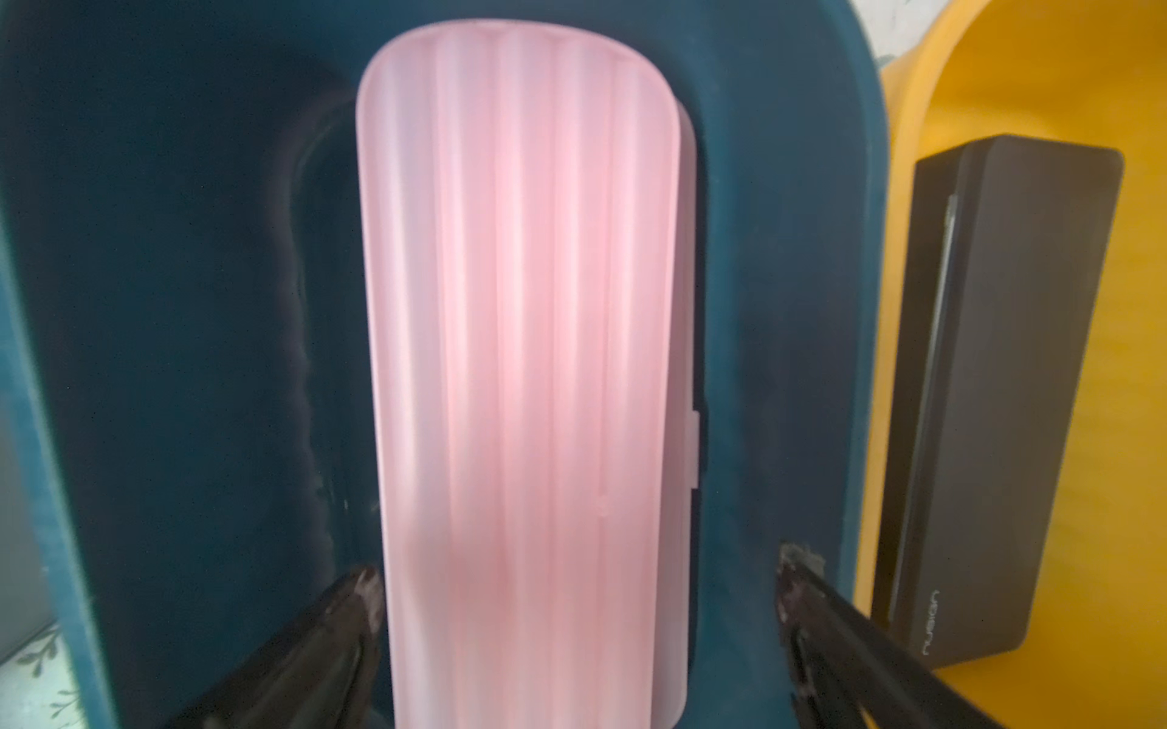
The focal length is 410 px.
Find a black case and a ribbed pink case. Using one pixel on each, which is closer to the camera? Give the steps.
Black case: at (998, 392), depth ≈ 15.8 cm
Ribbed pink case: at (524, 353), depth ≈ 10.1 cm
Depths: 10.1 < 15.8
Answer: ribbed pink case
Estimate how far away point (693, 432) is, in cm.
14.1
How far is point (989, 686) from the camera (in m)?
0.173
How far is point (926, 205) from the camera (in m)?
0.152
